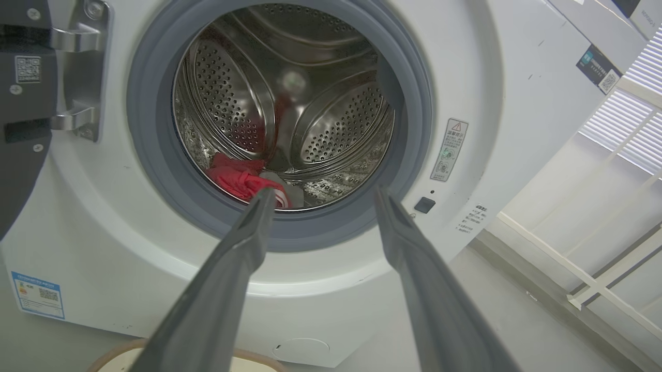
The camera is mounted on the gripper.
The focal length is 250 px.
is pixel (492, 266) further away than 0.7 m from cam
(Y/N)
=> Y
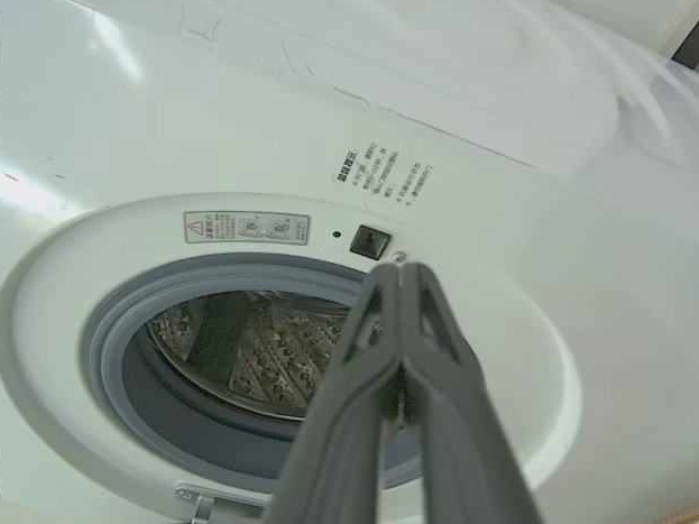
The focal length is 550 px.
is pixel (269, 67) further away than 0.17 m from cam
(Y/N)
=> Y
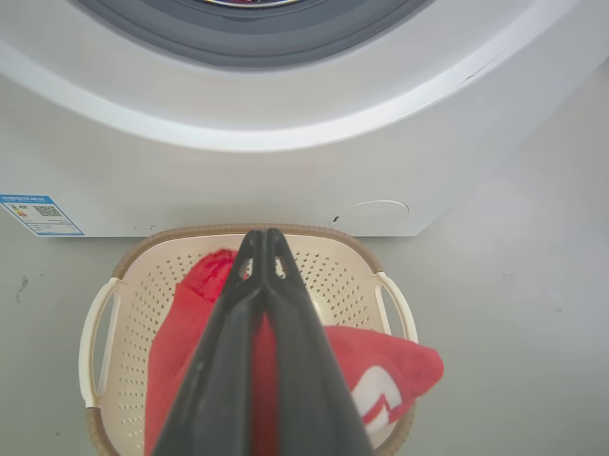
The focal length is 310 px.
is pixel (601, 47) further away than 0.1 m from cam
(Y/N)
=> Y
